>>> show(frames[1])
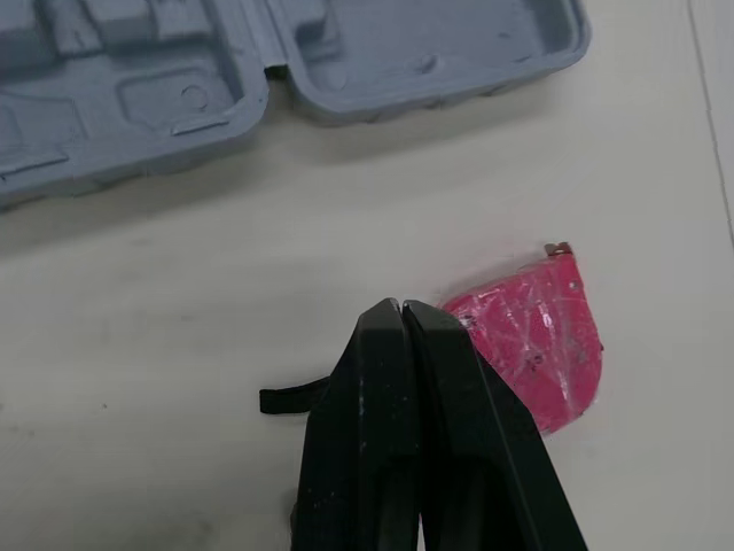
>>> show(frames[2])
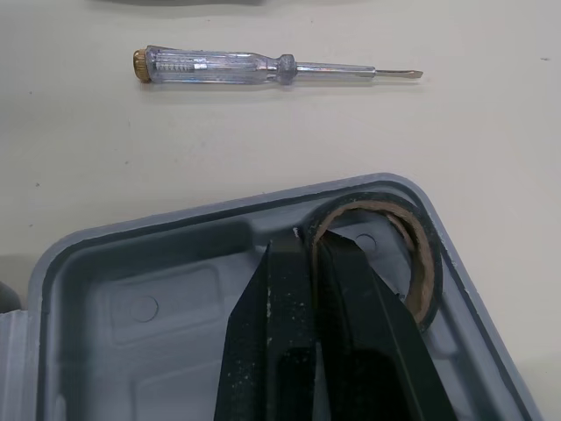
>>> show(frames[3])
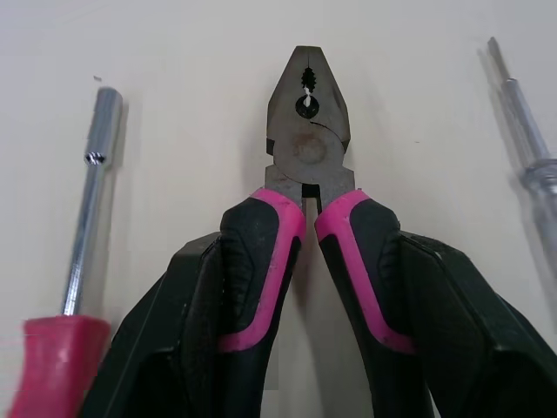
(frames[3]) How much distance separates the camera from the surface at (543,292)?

10.8 centimeters.

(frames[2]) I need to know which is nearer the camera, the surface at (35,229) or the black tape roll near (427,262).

The black tape roll near (427,262).

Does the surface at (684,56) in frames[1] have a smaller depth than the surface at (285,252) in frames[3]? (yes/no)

No.

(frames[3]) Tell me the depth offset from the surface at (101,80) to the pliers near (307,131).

-3.8 centimeters.

